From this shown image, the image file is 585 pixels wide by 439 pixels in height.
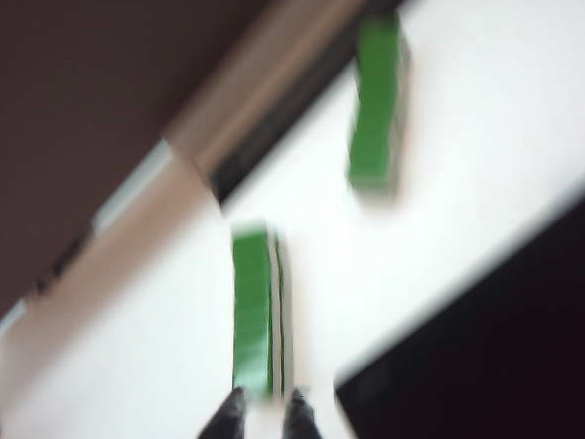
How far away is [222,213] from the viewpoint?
57.9 cm

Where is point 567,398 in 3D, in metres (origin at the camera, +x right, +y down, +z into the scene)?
(0.210, 0.137, 0.336)

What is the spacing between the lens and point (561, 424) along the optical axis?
0.332 metres

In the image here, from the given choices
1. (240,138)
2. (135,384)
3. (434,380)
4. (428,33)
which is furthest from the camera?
(240,138)

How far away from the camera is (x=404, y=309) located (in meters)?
0.424

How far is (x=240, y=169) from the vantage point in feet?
1.937

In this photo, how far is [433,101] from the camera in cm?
48.2

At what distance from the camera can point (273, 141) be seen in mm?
578

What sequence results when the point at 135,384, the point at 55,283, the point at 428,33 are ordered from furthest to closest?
the point at 55,283, the point at 135,384, the point at 428,33

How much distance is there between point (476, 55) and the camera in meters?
0.474

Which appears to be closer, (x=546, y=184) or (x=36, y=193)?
(x=546, y=184)

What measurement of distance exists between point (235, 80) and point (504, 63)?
0.305 metres

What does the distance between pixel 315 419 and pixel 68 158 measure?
411 mm

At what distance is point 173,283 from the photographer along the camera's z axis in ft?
1.898

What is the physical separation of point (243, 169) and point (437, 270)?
0.930 feet

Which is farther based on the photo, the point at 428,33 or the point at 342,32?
the point at 342,32

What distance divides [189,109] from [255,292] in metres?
0.276

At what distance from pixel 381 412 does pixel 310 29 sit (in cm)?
44.6

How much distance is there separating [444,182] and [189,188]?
13.49 inches

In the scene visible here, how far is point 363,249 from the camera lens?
1.531ft

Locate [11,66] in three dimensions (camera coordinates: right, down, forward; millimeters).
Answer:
(-269, -147, 446)

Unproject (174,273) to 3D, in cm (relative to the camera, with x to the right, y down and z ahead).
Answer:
(-15.1, 7.0, 58.4)

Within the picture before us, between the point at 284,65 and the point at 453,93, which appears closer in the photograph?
the point at 453,93
